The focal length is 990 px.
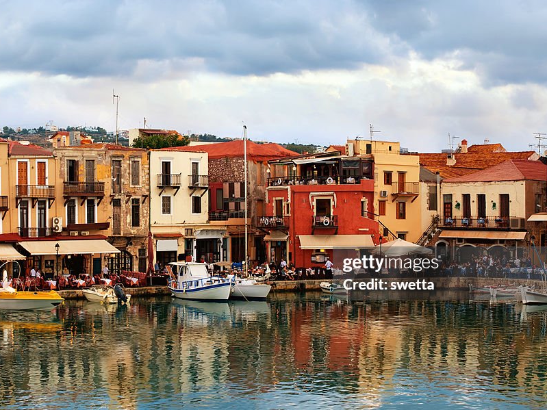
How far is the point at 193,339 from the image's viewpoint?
45280 mm

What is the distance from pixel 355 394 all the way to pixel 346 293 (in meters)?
26.2

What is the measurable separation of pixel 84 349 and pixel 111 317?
9.42m

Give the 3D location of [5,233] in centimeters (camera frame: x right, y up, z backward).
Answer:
(-1643, -177, -6044)

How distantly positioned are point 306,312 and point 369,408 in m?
21.2

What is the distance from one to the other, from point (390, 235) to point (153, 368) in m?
34.9

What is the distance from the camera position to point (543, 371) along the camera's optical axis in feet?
124

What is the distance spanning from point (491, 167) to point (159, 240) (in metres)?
25.2

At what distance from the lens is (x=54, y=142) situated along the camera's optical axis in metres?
64.9

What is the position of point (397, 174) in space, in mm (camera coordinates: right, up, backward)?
(8945, 2174, -71337)

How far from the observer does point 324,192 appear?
67.3 metres

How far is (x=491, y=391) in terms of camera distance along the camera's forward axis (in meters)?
34.9

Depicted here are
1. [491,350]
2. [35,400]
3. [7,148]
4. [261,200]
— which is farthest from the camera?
[261,200]

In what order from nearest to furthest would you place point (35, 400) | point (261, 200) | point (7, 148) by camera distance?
1. point (35, 400)
2. point (7, 148)
3. point (261, 200)

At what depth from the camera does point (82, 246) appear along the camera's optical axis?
6164cm

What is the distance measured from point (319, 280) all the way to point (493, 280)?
11.0 m

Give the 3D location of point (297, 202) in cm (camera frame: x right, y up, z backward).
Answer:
(164, 14, -6764)

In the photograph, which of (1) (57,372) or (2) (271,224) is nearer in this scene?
(1) (57,372)

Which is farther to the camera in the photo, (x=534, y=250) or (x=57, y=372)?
(x=534, y=250)

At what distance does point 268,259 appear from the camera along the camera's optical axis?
69.8 meters

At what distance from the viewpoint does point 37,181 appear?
203ft

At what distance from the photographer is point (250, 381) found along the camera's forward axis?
119 feet

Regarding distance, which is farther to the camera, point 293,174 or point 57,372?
point 293,174
